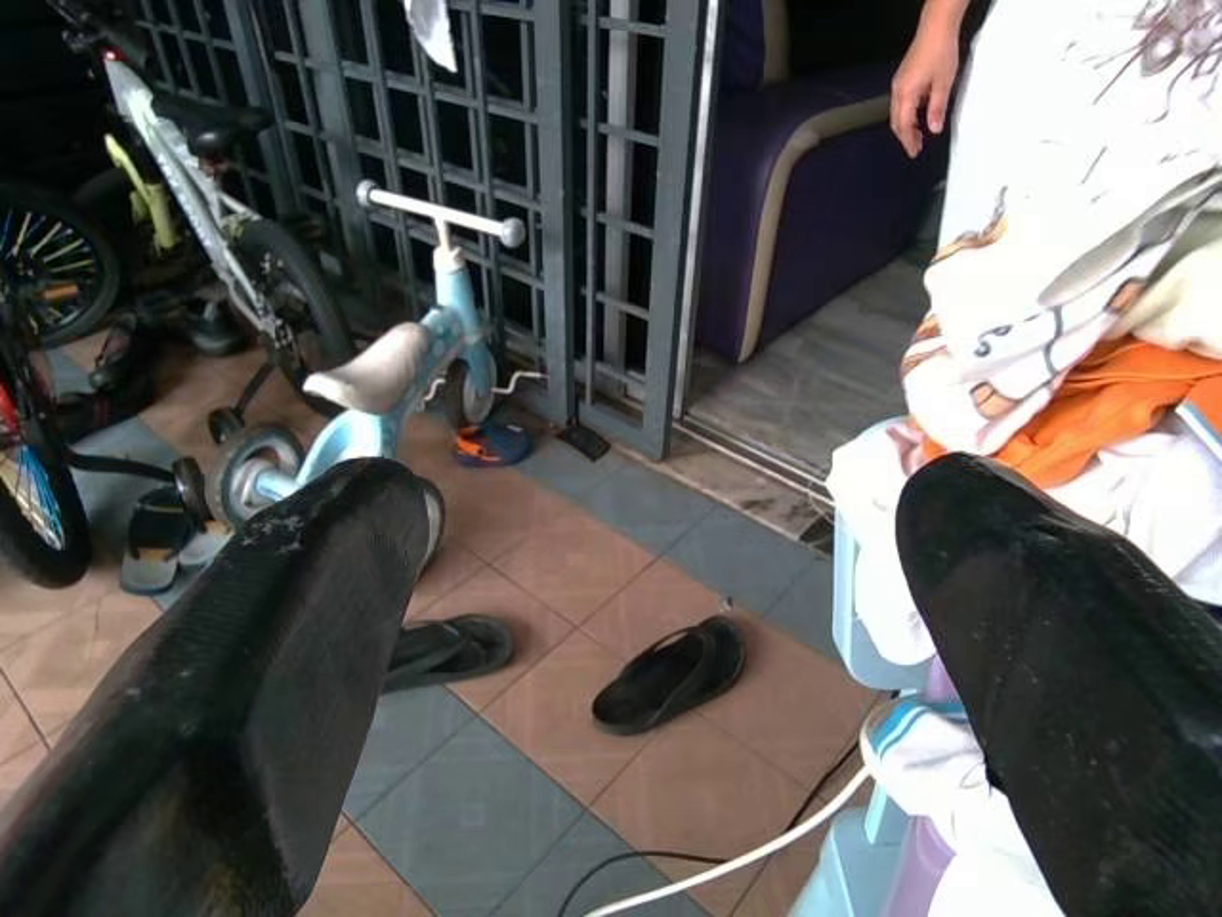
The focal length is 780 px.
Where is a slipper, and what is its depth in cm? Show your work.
Location: (669, 673)
Edge pixels: (593, 717), (746, 638)
Size in the image = sqrt((746 - 593)^2 + (717 - 638)^2) = 172 px
Physical size ≈ 23.1 cm
Distance from the camera = focal length * physical size / size in the image = 780 * 23.1 / 172 = 104.8 cm
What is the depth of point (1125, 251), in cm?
26.6
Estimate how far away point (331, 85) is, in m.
1.43
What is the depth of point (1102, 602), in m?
0.07
